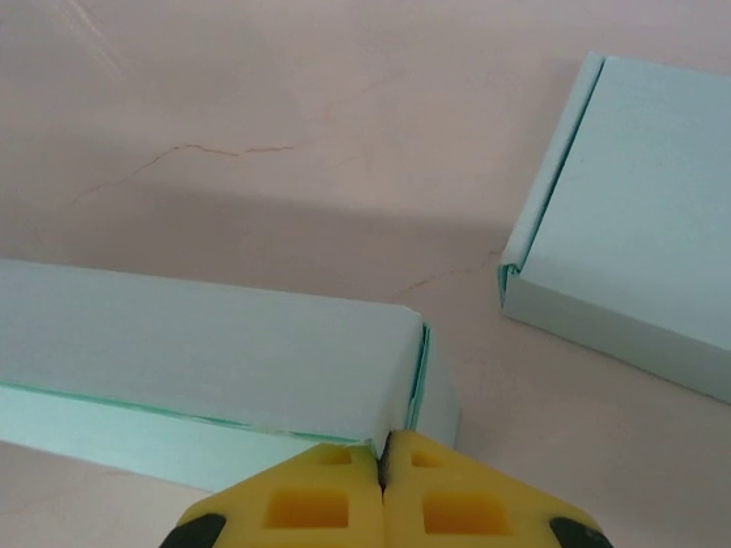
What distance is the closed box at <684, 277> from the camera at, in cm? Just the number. 15.6
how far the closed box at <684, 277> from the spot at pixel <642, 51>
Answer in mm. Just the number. 144
